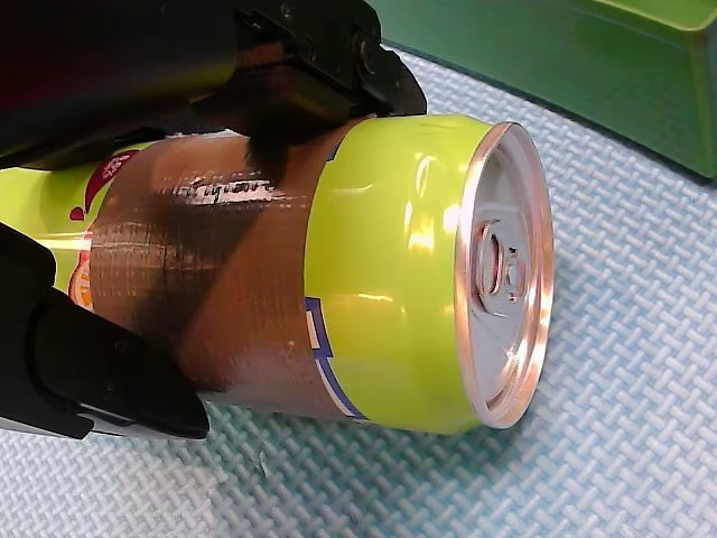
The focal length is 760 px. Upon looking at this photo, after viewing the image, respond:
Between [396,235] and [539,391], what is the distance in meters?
0.054

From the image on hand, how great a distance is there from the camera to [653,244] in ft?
0.465

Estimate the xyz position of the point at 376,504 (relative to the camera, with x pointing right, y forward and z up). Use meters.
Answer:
(0.014, 0.142, -0.040)

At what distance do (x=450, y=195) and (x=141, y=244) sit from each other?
0.057 metres

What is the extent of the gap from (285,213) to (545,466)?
67 millimetres

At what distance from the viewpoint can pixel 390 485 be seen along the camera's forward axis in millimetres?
143

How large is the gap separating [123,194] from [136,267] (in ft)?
0.050

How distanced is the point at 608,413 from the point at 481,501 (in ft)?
0.098

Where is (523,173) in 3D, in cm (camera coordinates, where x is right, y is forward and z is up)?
(3.8, 12.4, 2.2)

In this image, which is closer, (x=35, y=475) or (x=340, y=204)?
(x=340, y=204)

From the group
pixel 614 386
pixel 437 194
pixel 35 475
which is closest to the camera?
pixel 437 194

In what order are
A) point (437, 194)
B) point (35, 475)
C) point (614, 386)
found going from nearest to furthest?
point (437, 194) < point (614, 386) < point (35, 475)

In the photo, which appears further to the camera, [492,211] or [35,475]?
[35,475]

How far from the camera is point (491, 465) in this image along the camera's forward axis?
13.6cm

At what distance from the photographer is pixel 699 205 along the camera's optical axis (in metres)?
0.140

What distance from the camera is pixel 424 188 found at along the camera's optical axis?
105 millimetres

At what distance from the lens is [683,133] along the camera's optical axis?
142 mm

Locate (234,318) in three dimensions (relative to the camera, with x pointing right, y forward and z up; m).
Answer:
(-0.011, 0.120, -0.003)

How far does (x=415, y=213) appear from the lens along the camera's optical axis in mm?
104

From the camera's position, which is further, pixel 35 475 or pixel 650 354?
pixel 35 475

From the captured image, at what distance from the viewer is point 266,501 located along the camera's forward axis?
15.2 cm

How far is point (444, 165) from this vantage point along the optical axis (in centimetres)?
10.6

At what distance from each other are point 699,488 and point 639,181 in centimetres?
7.1
